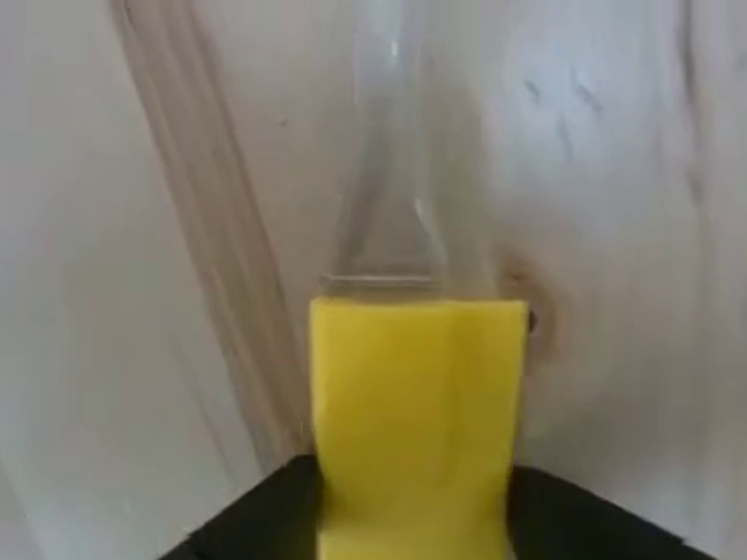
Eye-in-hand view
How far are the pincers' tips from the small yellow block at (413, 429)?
1.9 cm in a straight line.

